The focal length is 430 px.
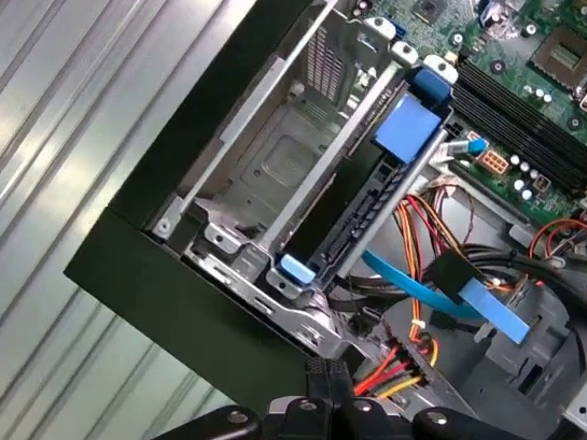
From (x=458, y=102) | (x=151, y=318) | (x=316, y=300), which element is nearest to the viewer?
(x=151, y=318)

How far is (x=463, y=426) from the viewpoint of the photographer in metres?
0.105

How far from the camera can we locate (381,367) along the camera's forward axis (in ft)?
0.593

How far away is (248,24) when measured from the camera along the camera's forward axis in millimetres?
182

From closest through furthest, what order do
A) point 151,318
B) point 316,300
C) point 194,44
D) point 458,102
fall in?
point 151,318 < point 316,300 < point 458,102 < point 194,44

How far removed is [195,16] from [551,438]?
1.250 feet

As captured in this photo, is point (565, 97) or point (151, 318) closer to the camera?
point (151, 318)

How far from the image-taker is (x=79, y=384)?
36.4 cm

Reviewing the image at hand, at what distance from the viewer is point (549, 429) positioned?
0.774ft

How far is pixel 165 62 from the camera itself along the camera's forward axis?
1.173 feet

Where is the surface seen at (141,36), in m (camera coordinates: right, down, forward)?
(-0.129, -0.156, 0.358)

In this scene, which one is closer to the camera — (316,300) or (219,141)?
(219,141)

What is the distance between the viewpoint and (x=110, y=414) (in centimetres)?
36.3

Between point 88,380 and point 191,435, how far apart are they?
0.319 meters

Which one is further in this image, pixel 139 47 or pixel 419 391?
pixel 139 47

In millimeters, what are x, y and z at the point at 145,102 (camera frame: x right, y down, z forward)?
(-125, -99, 358)

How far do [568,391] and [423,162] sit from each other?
6.22 inches

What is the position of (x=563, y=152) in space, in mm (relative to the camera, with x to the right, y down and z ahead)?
(211, -53, 326)

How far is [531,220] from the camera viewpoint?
1.106 feet

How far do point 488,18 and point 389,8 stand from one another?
78 millimetres

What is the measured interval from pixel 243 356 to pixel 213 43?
0.898 feet

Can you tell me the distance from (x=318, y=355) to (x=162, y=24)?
1.009 ft

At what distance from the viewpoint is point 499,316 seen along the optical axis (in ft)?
0.495
